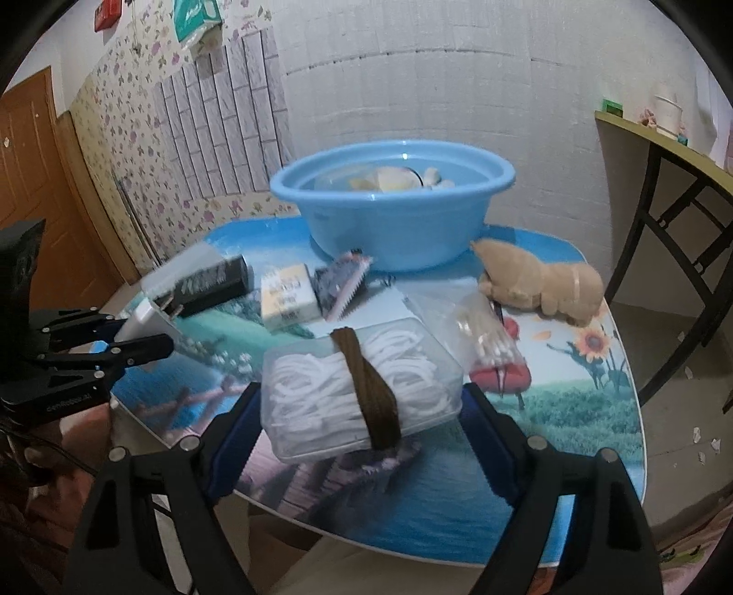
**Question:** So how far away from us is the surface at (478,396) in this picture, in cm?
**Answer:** 9.6 cm.

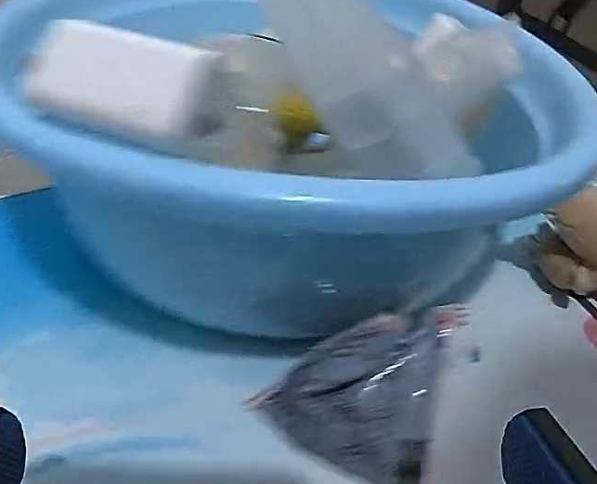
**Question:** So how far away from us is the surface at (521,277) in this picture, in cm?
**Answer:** 25.8 cm.

